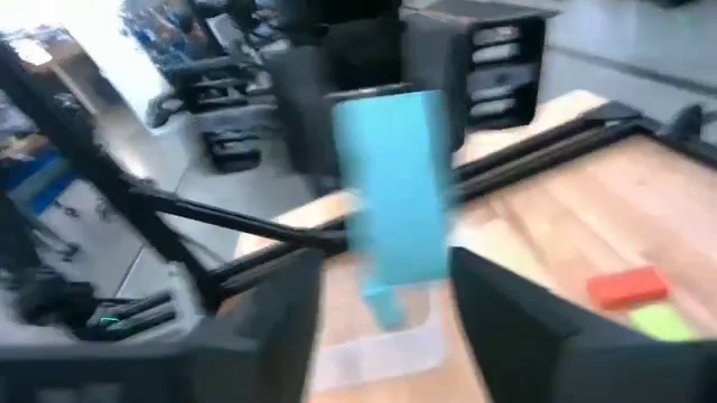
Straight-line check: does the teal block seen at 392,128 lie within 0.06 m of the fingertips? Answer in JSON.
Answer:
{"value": true}
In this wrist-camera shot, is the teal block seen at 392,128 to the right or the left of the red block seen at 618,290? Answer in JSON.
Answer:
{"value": "left"}
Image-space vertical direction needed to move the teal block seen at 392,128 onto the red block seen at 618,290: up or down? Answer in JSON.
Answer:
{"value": "down"}
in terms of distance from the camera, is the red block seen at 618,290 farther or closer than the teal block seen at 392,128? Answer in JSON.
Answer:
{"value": "farther"}
